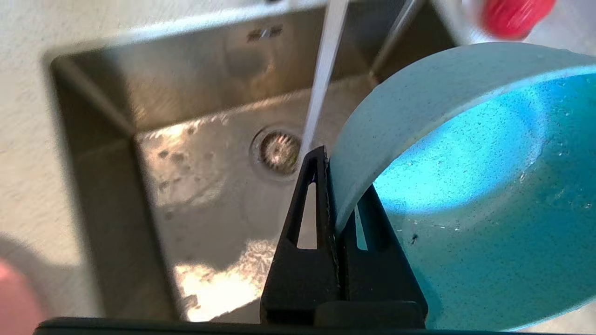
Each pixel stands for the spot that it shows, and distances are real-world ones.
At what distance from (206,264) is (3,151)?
282 mm

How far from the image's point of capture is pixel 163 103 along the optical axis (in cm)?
45.4

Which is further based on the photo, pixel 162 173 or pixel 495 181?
pixel 162 173

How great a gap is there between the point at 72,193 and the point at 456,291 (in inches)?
12.78

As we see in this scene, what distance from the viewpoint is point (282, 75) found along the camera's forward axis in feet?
1.635

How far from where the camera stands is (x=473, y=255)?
0.579ft

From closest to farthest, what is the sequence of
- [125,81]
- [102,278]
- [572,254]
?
[572,254], [102,278], [125,81]

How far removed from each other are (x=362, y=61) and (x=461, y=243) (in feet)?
1.415

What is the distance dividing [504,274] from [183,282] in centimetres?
42.5

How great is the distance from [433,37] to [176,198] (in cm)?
46.6

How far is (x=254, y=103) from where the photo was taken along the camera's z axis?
540 millimetres

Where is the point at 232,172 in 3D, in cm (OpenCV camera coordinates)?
(-11.2, 0.2, 51.1)

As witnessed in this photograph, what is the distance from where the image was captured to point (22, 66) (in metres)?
0.304

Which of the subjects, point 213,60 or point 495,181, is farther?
point 213,60

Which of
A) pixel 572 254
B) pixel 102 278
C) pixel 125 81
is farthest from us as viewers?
pixel 125 81

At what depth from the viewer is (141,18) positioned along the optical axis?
339 mm

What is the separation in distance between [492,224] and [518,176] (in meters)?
0.031

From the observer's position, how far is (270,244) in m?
0.491

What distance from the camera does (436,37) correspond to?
1.451 ft

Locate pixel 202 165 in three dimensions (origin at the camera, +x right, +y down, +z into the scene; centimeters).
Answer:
(-16.1, -0.9, 50.6)

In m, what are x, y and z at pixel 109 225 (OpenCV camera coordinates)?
(-0.209, 0.060, 0.330)

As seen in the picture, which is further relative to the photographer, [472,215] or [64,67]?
[64,67]

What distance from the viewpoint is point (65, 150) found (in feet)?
0.957
